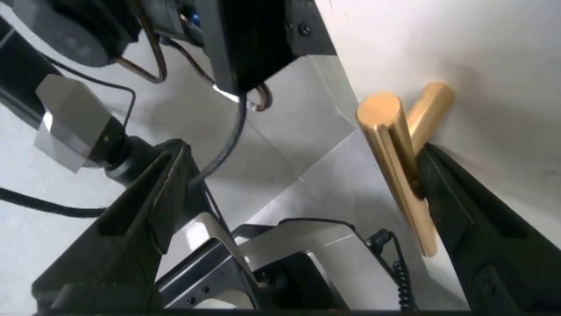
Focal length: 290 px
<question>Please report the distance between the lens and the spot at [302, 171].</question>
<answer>1.213 m</answer>
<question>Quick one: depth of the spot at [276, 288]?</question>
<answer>0.723 m</answer>
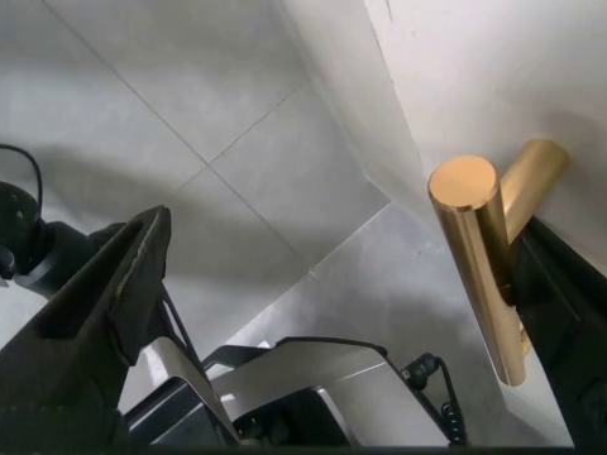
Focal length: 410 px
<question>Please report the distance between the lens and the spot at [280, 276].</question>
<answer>1.167 m</answer>
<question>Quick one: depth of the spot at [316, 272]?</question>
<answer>1.237 m</answer>
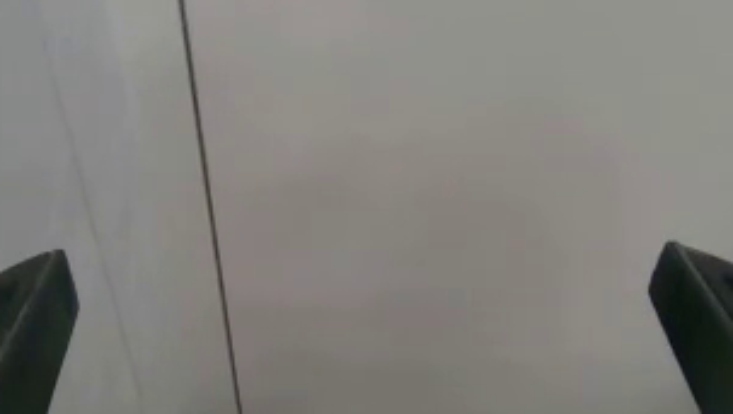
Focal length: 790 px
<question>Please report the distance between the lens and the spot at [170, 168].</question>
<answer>0.458 m</answer>
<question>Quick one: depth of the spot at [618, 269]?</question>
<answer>0.512 m</answer>
